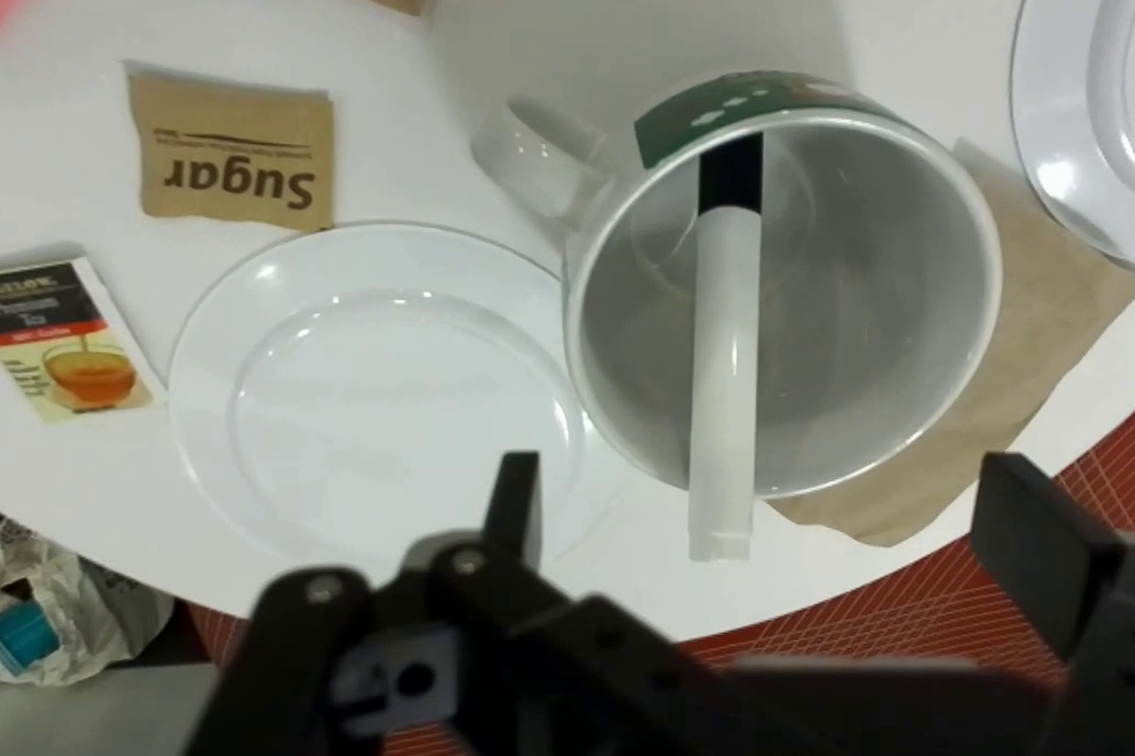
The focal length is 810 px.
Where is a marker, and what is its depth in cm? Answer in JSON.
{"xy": [725, 355], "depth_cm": 21.7}
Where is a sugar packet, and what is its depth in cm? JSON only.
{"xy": [233, 153], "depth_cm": 25.8}
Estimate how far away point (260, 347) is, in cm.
29.7
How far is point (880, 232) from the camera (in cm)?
25.4
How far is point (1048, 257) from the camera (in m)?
0.304
